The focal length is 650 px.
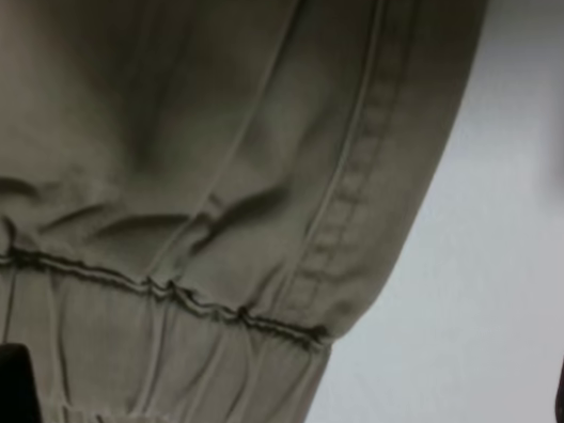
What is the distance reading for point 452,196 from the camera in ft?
0.514

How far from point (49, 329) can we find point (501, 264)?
117mm

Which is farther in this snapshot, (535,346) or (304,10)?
(535,346)

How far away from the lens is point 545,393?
179 mm

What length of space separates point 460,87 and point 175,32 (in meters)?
0.063

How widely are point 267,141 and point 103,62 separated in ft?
0.133

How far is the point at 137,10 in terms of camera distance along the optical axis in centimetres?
14.0

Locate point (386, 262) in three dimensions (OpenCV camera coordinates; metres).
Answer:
(0.026, 0.013, 0.163)

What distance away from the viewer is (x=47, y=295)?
0.168 meters

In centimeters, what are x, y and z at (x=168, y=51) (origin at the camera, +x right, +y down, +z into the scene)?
(-2.5, -3.5, 14.5)

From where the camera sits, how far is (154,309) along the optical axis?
0.165 m

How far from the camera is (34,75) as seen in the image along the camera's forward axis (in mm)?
147

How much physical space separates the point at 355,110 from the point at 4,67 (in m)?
0.079

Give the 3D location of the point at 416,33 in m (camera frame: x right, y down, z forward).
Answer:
(0.028, -0.038, 0.140)

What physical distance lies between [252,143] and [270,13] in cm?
2.9

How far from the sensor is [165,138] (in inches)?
5.95

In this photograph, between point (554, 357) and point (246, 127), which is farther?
point (554, 357)

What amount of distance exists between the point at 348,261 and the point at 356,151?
2.9 cm

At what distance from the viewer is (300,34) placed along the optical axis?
0.141 m

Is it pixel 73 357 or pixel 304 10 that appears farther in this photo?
pixel 73 357

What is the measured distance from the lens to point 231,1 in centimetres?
13.9
